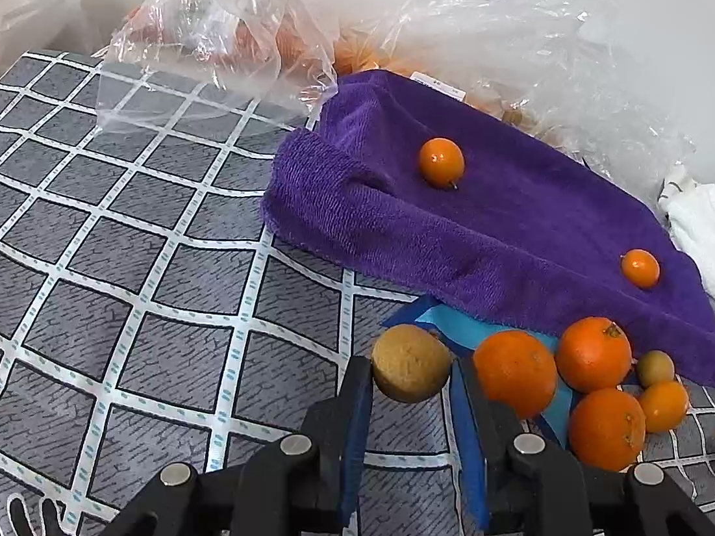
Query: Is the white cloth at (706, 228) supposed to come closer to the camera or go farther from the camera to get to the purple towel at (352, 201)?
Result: closer
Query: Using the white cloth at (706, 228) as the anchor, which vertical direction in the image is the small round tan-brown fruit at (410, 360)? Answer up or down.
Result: down
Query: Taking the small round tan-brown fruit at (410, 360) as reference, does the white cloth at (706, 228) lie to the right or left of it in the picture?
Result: right
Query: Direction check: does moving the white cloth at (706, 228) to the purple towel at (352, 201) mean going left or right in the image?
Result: left
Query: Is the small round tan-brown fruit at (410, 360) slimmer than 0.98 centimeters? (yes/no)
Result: no
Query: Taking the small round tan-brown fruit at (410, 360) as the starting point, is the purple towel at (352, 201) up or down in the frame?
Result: up
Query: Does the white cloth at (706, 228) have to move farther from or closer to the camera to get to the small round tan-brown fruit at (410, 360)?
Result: closer
